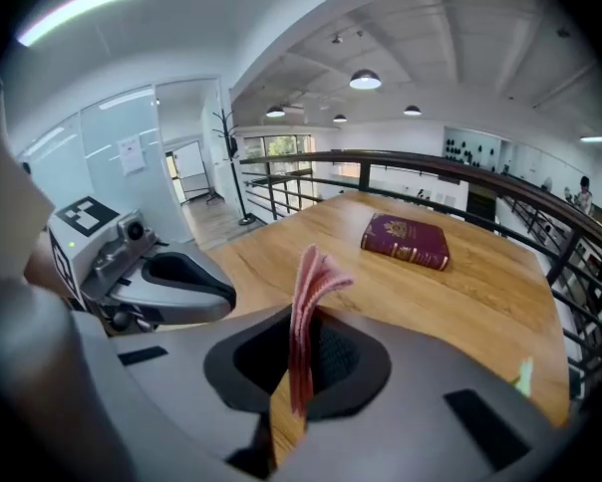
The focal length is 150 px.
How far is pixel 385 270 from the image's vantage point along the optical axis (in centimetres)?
31.4

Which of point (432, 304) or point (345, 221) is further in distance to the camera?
point (345, 221)

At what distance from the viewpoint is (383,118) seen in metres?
3.872

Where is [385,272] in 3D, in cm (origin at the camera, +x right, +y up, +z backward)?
(18.8, -7.2, -31.0)

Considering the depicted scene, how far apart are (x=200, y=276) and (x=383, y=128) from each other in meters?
6.531

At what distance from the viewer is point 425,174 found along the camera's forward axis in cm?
383.4

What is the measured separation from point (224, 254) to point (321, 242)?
0.936 feet

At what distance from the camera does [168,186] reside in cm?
159.3

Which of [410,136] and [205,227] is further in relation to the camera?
[410,136]

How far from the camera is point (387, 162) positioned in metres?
0.705

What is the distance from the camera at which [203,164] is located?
334.3 cm

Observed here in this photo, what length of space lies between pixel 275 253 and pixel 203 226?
2705 millimetres

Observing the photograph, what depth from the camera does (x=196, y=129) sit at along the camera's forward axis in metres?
2.773

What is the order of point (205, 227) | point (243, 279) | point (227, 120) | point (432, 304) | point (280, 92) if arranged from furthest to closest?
point (280, 92), point (205, 227), point (227, 120), point (243, 279), point (432, 304)

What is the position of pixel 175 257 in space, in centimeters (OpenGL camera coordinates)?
(-12.2, -1.8, -12.4)

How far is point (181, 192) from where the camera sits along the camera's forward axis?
11.349 ft

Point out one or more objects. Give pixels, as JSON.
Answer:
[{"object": "cloth", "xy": [312, 272]}]

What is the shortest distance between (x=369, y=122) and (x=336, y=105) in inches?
55.53
